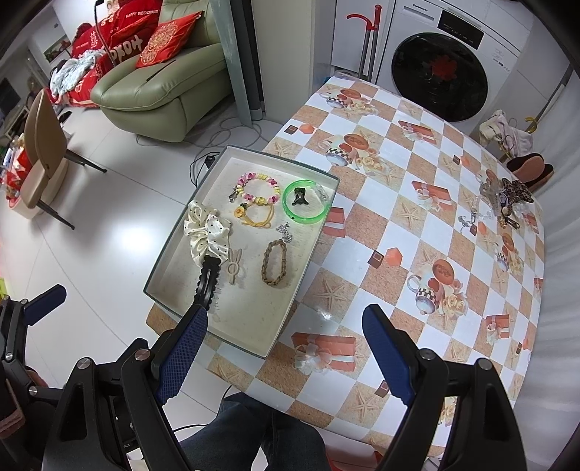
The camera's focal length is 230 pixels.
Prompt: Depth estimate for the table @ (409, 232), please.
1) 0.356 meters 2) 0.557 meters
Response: 1)

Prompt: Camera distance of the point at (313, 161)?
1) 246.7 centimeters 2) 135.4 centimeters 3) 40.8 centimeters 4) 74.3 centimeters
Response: 3)

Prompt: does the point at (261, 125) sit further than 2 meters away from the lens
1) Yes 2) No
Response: 2)

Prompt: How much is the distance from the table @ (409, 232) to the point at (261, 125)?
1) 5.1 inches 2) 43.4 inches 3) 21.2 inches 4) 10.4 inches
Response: 2)

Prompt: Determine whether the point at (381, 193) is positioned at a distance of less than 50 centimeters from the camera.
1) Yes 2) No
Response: 1)

